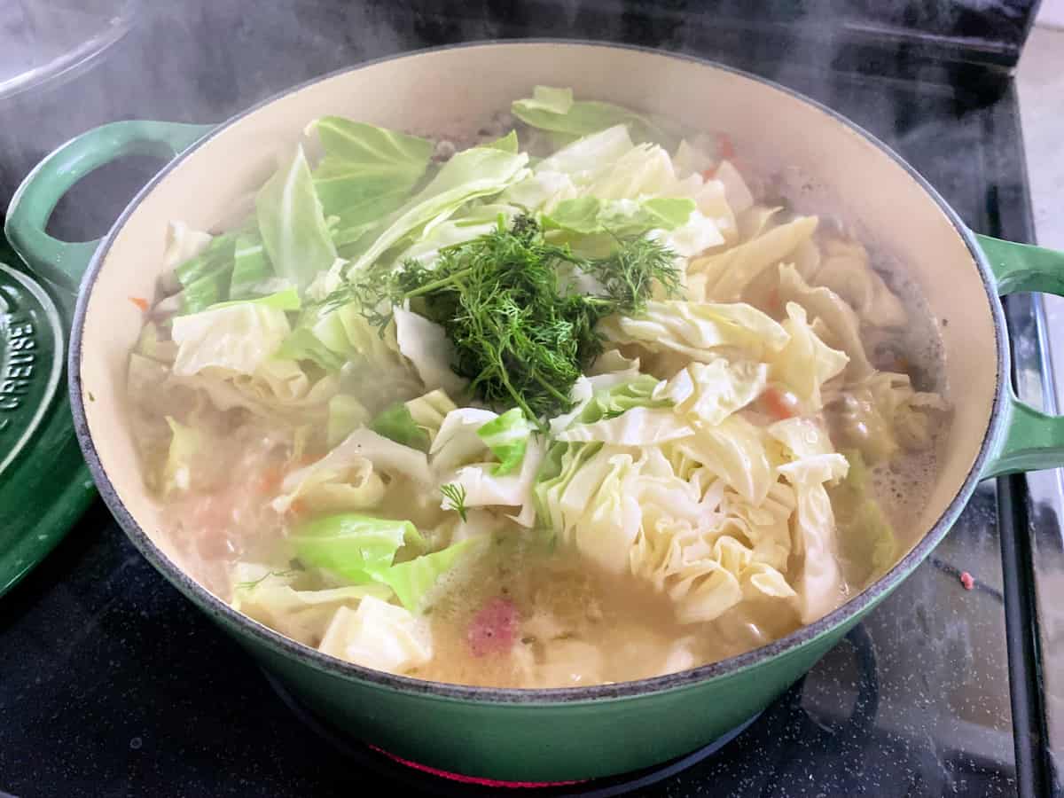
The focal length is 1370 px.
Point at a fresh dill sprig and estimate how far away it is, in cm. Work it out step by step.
Pixel: (517, 309)
Edges: (325, 302), (676, 289)
Size in the image = sqrt((676 - 325)^2 + (302 - 289)^2) = 351 px
True size: about 11.5 cm
Depth = focal length * true size / size in the image = 1370 * 11.5 / 351 = 44.9 cm
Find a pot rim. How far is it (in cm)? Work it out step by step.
Pixel: (533, 695)
Edges: (92, 465), (999, 433)
Size in the image = sqrt((999 - 92)^2 + (465 - 433)^2) = 908 px
True size: about 23.8 cm
Depth = focal length * true size / size in the image = 1370 * 23.8 / 908 = 35.9 cm
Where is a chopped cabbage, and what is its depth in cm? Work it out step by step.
Pixel: (699, 330)
Edges: (599, 325), (788, 336)
Size in the image = sqrt((788 - 599)^2 + (336 - 325)^2) = 189 px
True size: about 6.3 cm
Depth = focal length * true size / size in the image = 1370 * 6.3 / 189 = 45.7 cm
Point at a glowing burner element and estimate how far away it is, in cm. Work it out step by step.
Pixel: (474, 777)
Edges: (366, 745), (585, 781)
Size in the image = sqrt((585 - 366)^2 + (781 - 745)^2) = 222 px
True size: about 6.9 cm
Depth = focal length * true size / size in the image = 1370 * 6.9 / 222 = 42.6 cm
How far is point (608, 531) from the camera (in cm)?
40.8
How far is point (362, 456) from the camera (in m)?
0.431
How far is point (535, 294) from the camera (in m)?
0.444
